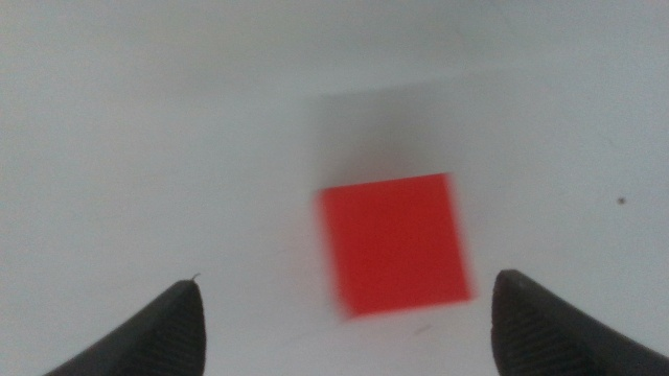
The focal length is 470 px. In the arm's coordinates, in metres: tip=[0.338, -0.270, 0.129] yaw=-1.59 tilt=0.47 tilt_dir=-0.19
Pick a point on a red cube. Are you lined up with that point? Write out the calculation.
Red cube: at (394, 242)
Going straight down, the gripper lands at: (335, 277)
Offset right in the image ≈ 0.024 m
Offset up in the image ≈ 0.012 m
Image right, in the arm's axes = (cos(yaw), sin(yaw)) = (cos(-1.59), sin(-1.59)) = (-0.019, -1.000)
Image up, in the arm's axes = (-sin(yaw), cos(yaw)) = (1.000, -0.019)
Move = offset right × image right + offset up × image up = 0.024 × (-0.019, -1.000) + 0.012 × (1.000, -0.019) = (0.012, -0.024) m
New position = tip + move = (0.338, -0.270) + (0.012, -0.024) = (0.350, -0.294) m
Distance to move = √(0.012² + (-0.024)²) = 0.027 m
Lined up (within 0.02 m)? 0.027 ≥ 0.02, so no
